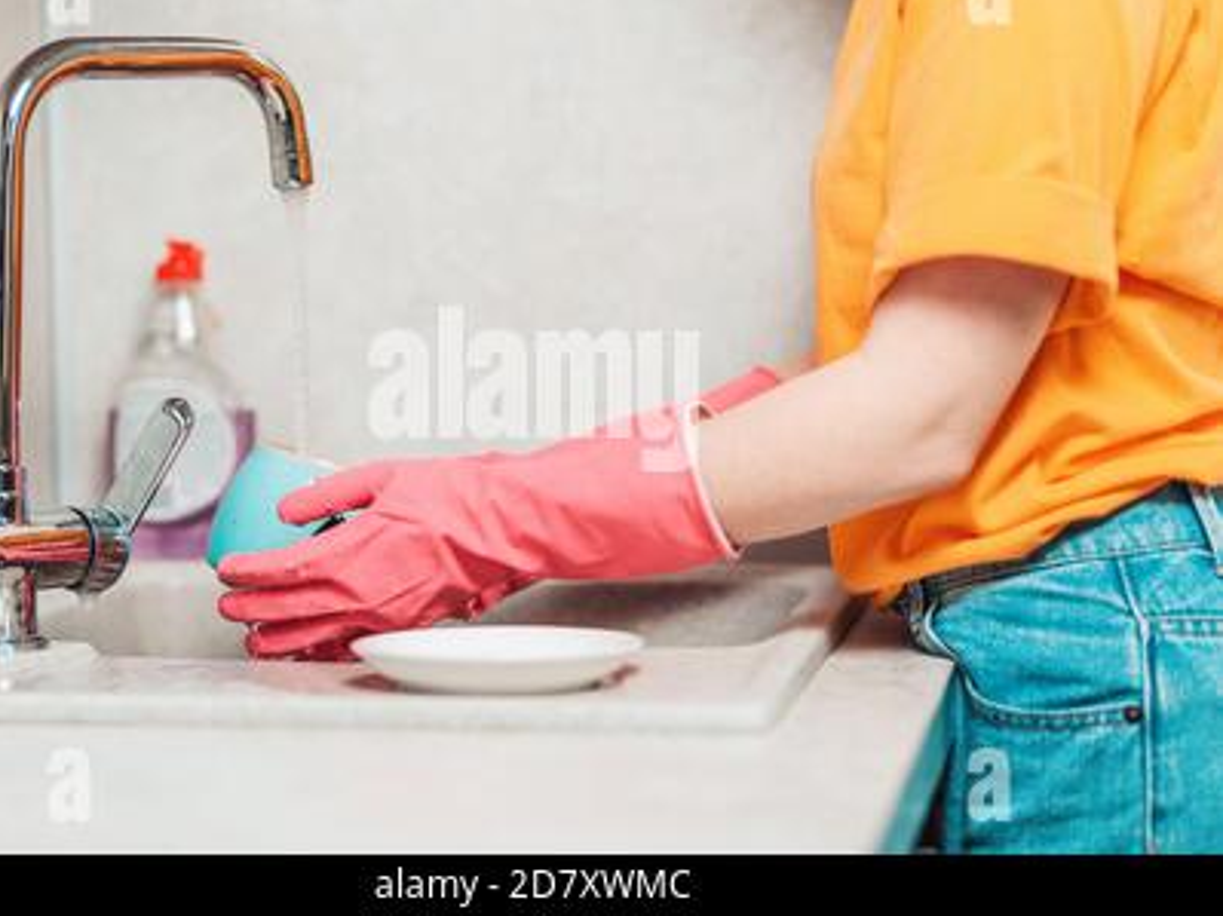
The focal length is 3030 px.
3D distance between the curved faucet spout at pixel (13, 203) and the pink rubber glove at pixel (482, 528)	0.3m
the spot at pixel (528, 347) distance from viewpoint	2.1m
excess range of the purple bottle at pixel (206, 399) relative to the chrome faucet at pixel (1, 510)	0.4m
the curved faucet spout distance to camera	1.7m
depth of the white plate	1.5m
true distance the spot at pixel (320, 641) to the chrome faucet at pixel (1, 510)	0.2m
the pink rubber glove at pixel (482, 528) depth estimate	1.7m
